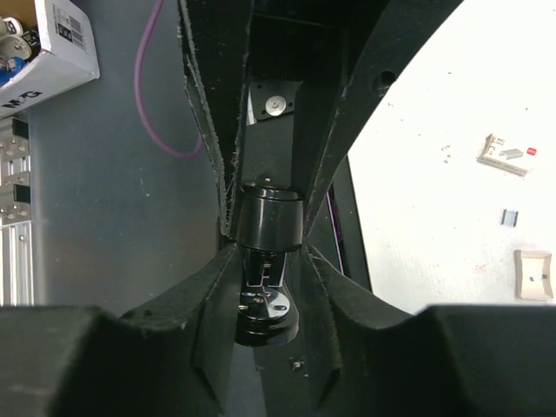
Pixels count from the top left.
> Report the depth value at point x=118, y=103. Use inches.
22.2 inches.
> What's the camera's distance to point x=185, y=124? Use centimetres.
52.4 centimetres.
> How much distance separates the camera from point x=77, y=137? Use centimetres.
57.8 centimetres.
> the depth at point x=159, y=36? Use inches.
22.0 inches.
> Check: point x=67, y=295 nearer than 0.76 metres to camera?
Yes.
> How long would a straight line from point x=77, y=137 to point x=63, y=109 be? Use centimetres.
6.5 centimetres.
